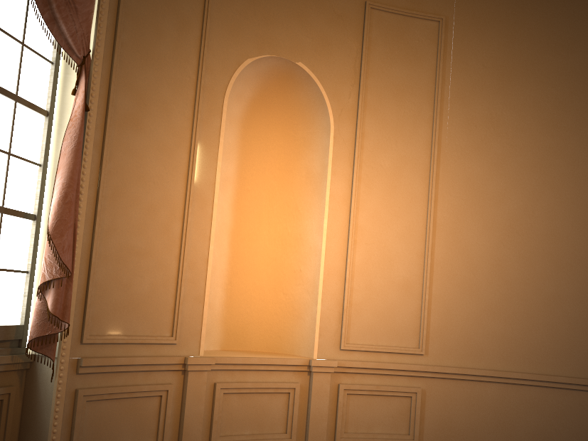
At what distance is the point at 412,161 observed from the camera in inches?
204

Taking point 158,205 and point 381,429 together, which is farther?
point 381,429

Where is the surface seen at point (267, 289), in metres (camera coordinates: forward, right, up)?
(5.07, -0.21, -0.56)

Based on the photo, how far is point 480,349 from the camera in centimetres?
503

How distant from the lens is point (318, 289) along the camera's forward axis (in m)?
4.83

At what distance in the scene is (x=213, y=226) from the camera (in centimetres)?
442

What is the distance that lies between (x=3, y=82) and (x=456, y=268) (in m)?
3.52

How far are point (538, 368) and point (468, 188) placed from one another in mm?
1547

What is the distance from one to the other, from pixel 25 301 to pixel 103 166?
906mm

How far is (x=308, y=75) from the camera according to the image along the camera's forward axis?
497 cm

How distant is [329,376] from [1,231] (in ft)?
8.30

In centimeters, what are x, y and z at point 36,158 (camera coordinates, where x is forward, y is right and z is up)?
(372, -150, 36)

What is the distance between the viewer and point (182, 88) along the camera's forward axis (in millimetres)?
4302

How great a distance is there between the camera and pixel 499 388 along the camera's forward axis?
499 centimetres

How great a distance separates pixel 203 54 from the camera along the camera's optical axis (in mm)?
4414

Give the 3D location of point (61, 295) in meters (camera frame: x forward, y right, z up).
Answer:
(3.51, -1.29, -0.42)

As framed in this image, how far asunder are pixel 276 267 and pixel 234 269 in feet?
1.14

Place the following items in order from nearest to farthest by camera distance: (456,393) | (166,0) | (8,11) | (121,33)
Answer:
(8,11), (121,33), (166,0), (456,393)

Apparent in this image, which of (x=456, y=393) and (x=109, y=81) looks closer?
(x=109, y=81)

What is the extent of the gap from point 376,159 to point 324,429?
2.15 metres

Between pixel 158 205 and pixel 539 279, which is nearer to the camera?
pixel 158 205

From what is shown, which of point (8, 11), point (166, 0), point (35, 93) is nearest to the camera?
point (8, 11)

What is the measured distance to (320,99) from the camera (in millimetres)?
5039
